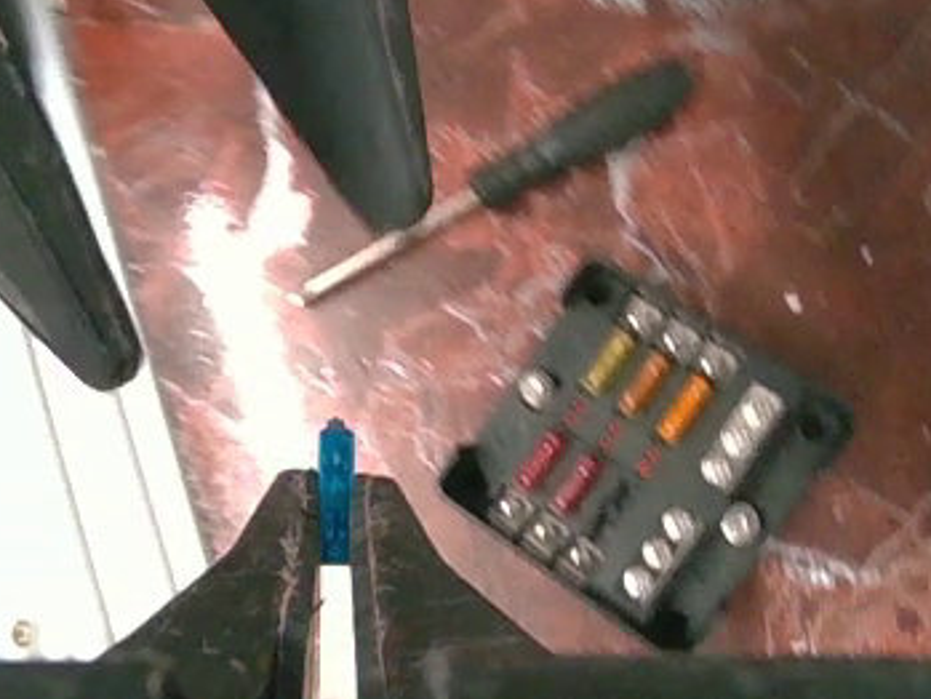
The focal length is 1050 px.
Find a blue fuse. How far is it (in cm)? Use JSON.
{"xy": [332, 494], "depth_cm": 14.3}
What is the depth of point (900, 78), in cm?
31.0
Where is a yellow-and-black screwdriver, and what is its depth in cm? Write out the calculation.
Location: (646, 100)
Edges: (304, 283), (695, 74)
Size in pixels = √((695 - 304)² + (283 - 74)²) = 443 px
Actual size ≈ 14.2 cm
Distance = focal length × actual size / size in pixels = 1050 × 14.2 / 443 = 33.7 cm
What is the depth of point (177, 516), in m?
0.370
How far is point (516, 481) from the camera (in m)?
0.310
